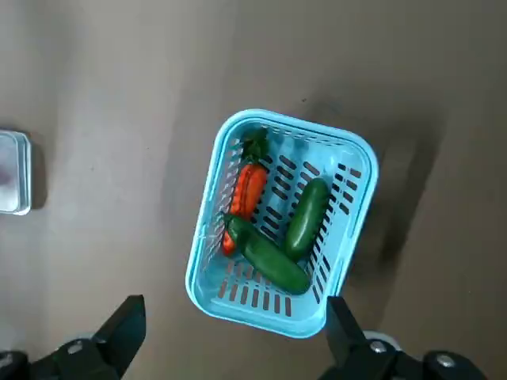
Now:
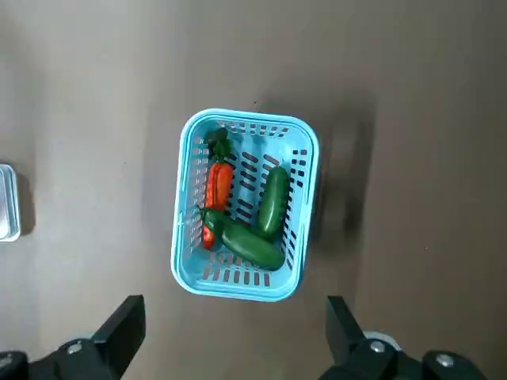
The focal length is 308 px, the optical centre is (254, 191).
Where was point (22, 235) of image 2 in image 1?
[32, 210]
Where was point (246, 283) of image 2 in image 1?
[265, 308]
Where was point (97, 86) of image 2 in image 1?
[127, 58]
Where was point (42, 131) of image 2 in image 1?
[63, 100]
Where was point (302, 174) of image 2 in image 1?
[349, 199]
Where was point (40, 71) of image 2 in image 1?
[67, 33]
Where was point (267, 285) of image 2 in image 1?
[288, 314]
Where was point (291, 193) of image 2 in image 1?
[329, 212]
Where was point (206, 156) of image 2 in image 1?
[239, 156]
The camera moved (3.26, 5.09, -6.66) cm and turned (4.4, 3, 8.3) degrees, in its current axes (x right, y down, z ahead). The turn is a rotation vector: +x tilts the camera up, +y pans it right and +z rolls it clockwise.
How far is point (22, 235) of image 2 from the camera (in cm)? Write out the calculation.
In image 1: (32, 210)
Lens distortion: small
Corrected for the turn = (32, 210) rotated by (-4.4, -3, -8.3) degrees = (11, 270)
Shift in y = 270 - 235 = 35 px
Pixels from centre = 270 - 191 = 79 px
Depth = (focal length × move down - pixels from centre × move ahead) / shift = (308 × 5.09 - 79 × (-6.66)) / 35 = (1567.72 - (-526.14)) / 35 = 2093.86 / 35 = 59.8 cm
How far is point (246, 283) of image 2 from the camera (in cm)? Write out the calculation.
In image 1: (265, 308)
Lens distortion: small
Corrected for the turn = (265, 308) rotated by (-4.4, -3, -8.3) degrees = (268, 334)
Shift in y = 334 - 283 = 51 px
Pixels from centre = 334 - 191 = 143 px
Depth = (focal length × move down - pixels from centre × move ahead) / shift = (308 × 5.09 - 143 × (-6.66)) / 51 = (1567.72 - (-952.38)) / 51 = 2520.1 / 51 = 49.4 cm
